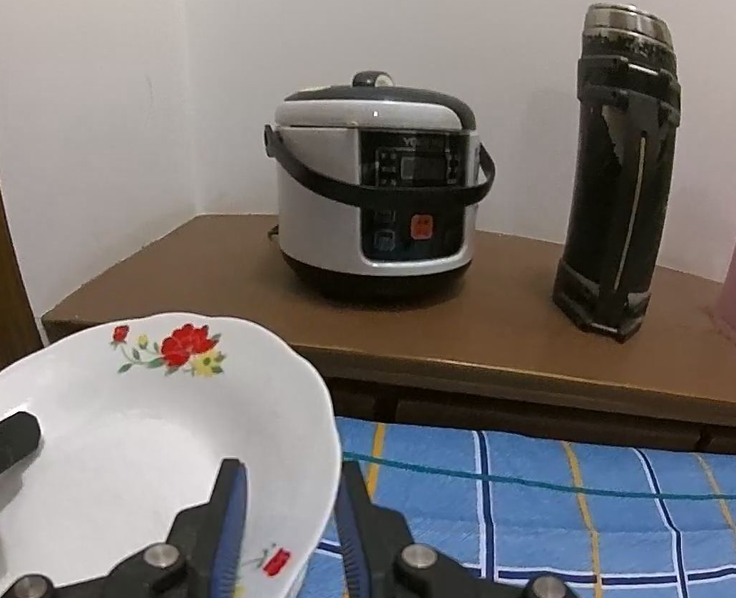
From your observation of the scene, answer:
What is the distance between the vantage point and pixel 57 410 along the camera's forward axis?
0.483ft

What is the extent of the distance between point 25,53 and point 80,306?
0.976 ft

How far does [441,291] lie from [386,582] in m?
0.409

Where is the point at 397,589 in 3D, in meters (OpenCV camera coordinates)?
(0.008, 0.051, 0.066)

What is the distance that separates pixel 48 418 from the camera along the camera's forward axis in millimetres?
144

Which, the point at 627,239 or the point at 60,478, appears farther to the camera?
the point at 627,239

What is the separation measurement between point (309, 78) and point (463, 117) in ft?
1.177

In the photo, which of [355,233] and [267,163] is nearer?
[355,233]

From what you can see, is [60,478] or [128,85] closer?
[60,478]

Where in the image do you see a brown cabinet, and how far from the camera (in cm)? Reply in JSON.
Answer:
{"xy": [226, 274], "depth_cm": 48.4}

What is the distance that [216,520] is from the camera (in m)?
0.077

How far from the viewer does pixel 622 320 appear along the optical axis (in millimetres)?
396

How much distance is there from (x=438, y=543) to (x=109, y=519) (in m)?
0.194

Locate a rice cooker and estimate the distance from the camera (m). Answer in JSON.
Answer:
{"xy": [376, 197], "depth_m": 0.365}

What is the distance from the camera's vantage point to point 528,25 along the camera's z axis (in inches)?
21.62

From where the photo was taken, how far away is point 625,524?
0.248 meters

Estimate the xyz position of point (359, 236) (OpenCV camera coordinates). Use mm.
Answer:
(-6, -55, 383)

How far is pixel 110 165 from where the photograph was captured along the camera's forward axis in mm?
476

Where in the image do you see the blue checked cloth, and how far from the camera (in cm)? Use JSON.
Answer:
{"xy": [583, 517], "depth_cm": 25.5}

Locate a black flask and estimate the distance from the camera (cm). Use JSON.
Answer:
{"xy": [618, 176], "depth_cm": 34.7}

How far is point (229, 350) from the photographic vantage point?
168 millimetres
